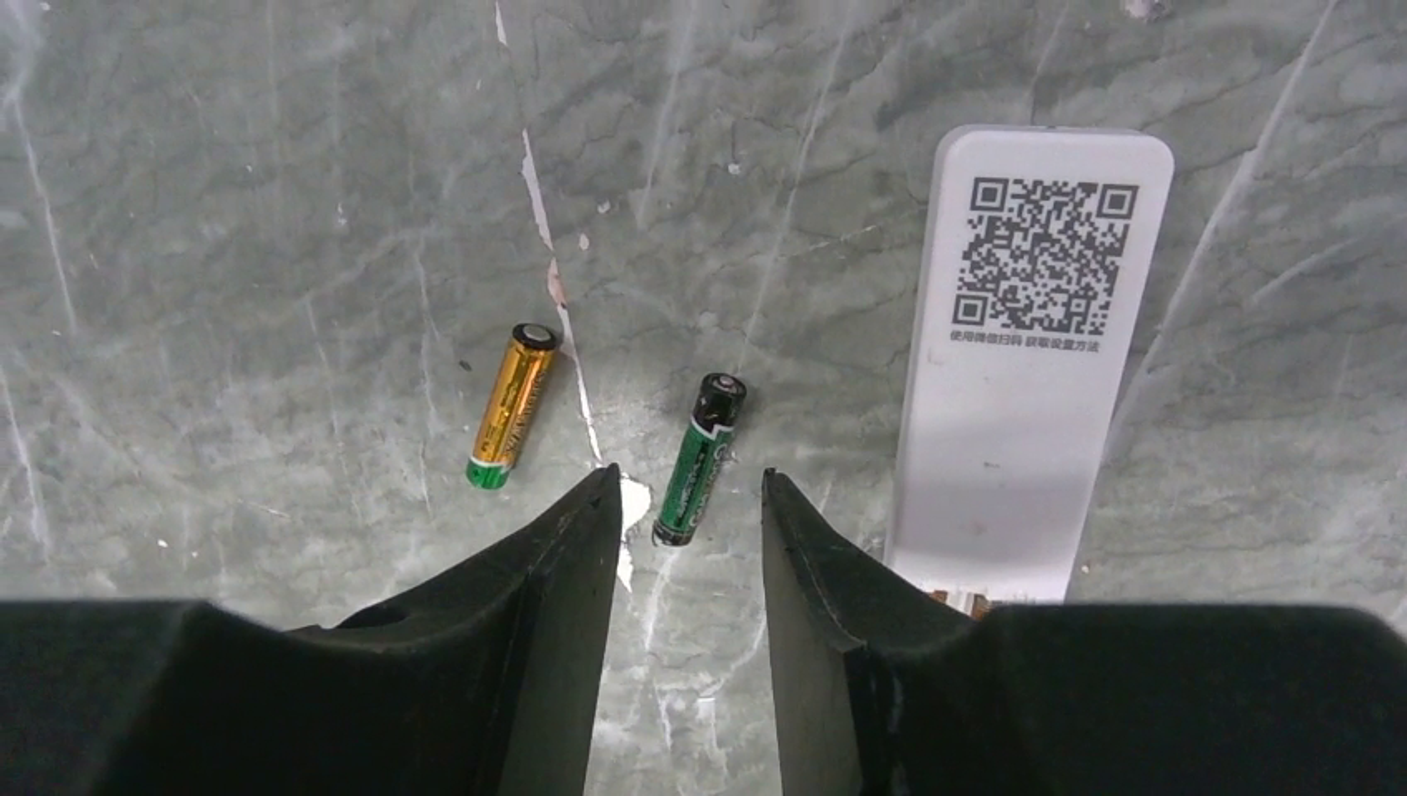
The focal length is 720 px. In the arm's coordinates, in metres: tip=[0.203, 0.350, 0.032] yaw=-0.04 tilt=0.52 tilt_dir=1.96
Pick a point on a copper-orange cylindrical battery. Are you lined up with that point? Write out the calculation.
Copper-orange cylindrical battery: pixel (535, 340)
Spot straight below the gripper: (704, 457)
Error right in the image ~ -0.038 m
Error up in the image ~ 0.024 m
Image right, in the arm's axes = (cos(yaw), sin(yaw)) = (cos(-0.04), sin(-0.04)) = (0.999, -0.040)
Image up, in the arm's axes = (-sin(yaw), cos(yaw)) = (0.040, 0.999)
Move = error right * image right + error up * image up = -0.038 * (0.999, -0.040) + 0.024 * (0.040, 0.999) = (-0.037, 0.025) m
New position = tip + move = (0.203, 0.350) + (-0.037, 0.025) = (0.166, 0.375) m
Distance to move = sqrt((-0.037)**2 + 0.025**2) = 0.045 m
Lined up (within 0.02 m)? 0.045 >= 0.02, so no
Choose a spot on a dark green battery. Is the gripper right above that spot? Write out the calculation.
Dark green battery: pixel (720, 390)
Spot straight below the gripper: (704, 457)
Error right in the image ~ 0.003 m
Error up in the image ~ 0.015 m
Image right, in the arm's axes = (cos(yaw), sin(yaw)) = (cos(-0.04), sin(-0.04)) = (0.999, -0.040)
Image up, in the arm's axes = (-sin(yaw), cos(yaw)) = (0.040, 0.999)
Move = error right * image right + error up * image up = 0.003 * (0.999, -0.040) + 0.015 * (0.040, 0.999) = (0.004, 0.015) m
New position = tip + move = (0.203, 0.350) + (0.004, 0.015) = (0.207, 0.365) m
Distance to move = sqrt(0.004**2 + 0.015**2) = 0.016 m
Lined up (within 0.02 m)? 0.016 < 0.02, so yes
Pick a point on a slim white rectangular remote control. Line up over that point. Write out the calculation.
Slim white rectangular remote control: pixel (1047, 198)
Spot straight below the gripper: (704, 457)
Error right in the image ~ 0.061 m
Error up in the image ~ 0.058 m
Image right, in the arm's axes = (cos(yaw), sin(yaw)) = (cos(-0.04), sin(-0.04)) = (0.999, -0.040)
Image up, in the arm's axes = (-sin(yaw), cos(yaw)) = (0.040, 0.999)
Move = error right * image right + error up * image up = 0.061 * (0.999, -0.040) + 0.058 * (0.040, 0.999) = (0.063, 0.056) m
New position = tip + move = (0.203, 0.350) + (0.063, 0.056) = (0.266, 0.406) m
Distance to move = sqrt(0.063**2 + 0.056**2) = 0.084 m
Lined up before moving (within 0.02 m)? 0.084 >= 0.02, so no
